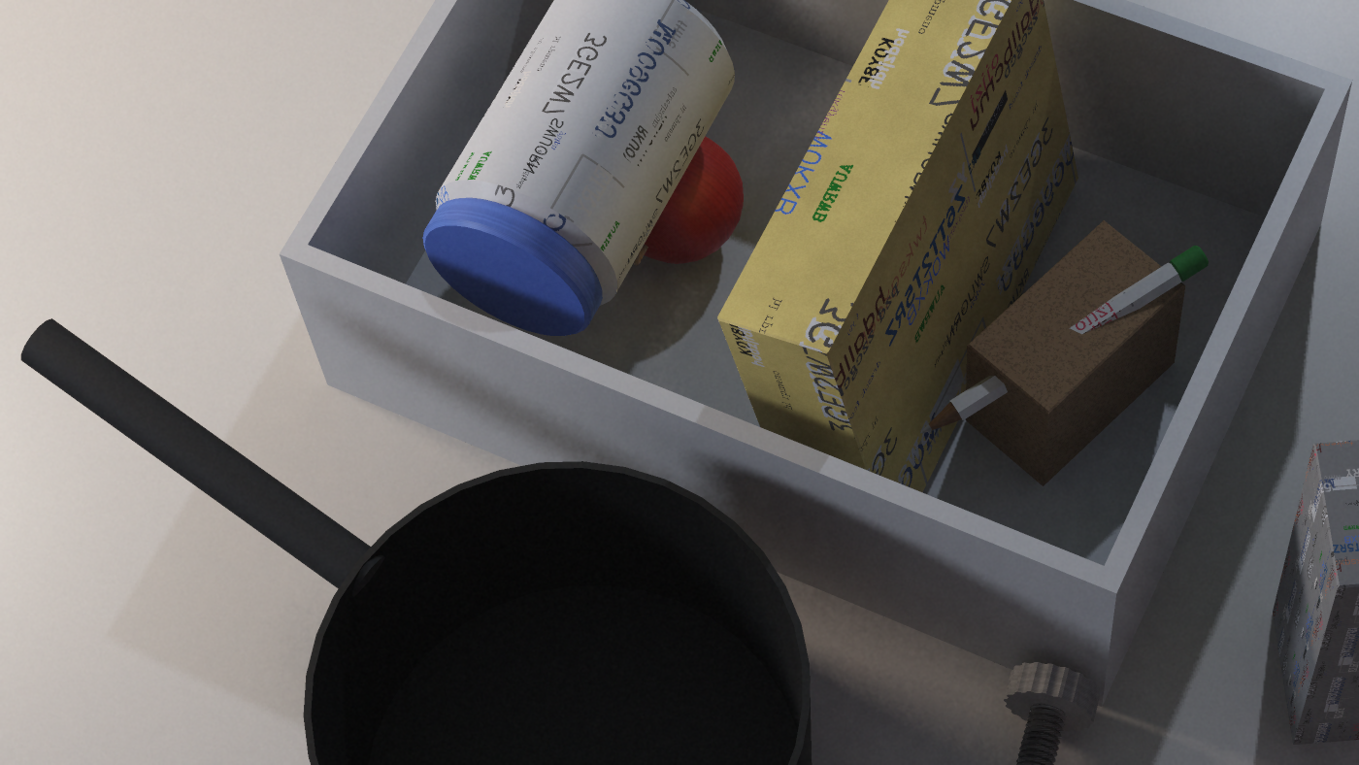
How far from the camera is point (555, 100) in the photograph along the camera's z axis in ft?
4.308

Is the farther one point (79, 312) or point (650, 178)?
point (79, 312)

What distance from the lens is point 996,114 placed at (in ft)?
4.319

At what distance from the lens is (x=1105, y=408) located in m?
1.367

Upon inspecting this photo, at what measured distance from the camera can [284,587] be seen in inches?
54.45

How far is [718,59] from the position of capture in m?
1.349

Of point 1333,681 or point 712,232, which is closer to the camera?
point 1333,681

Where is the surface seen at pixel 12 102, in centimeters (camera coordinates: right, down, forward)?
(-32.3, -13.6, 151.3)

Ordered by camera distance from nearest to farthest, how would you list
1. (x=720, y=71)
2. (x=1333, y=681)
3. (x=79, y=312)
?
(x=1333, y=681) → (x=720, y=71) → (x=79, y=312)

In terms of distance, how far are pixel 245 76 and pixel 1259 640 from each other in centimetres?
55.3

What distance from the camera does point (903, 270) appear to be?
1271 millimetres

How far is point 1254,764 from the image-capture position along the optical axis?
131.3 centimetres

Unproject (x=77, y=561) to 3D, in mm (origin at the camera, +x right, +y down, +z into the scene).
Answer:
(-269, 80, 1396)

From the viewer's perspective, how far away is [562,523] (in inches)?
51.80

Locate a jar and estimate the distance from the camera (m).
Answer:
(578, 159), 1.301 m

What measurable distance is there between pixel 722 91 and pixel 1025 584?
0.261m

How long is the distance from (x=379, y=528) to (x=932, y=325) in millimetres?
267

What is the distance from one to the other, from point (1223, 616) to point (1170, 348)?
0.122 metres
